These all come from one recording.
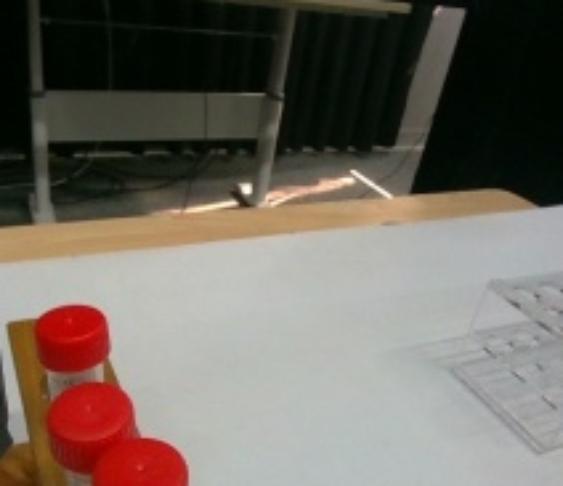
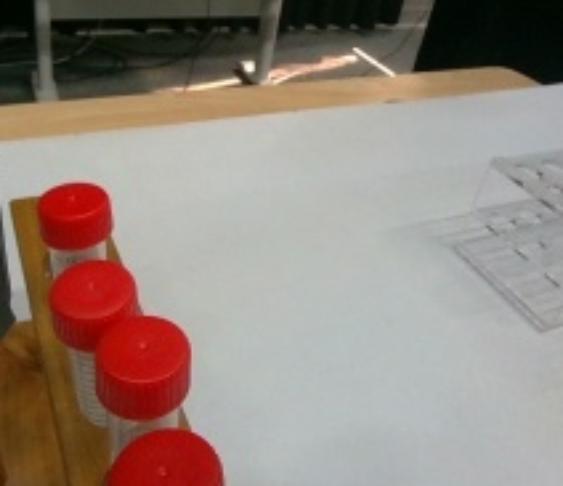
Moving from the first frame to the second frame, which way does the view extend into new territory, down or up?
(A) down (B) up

(A)

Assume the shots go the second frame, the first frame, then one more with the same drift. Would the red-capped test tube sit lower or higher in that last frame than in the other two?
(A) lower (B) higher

(A)

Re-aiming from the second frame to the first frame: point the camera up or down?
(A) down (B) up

(B)

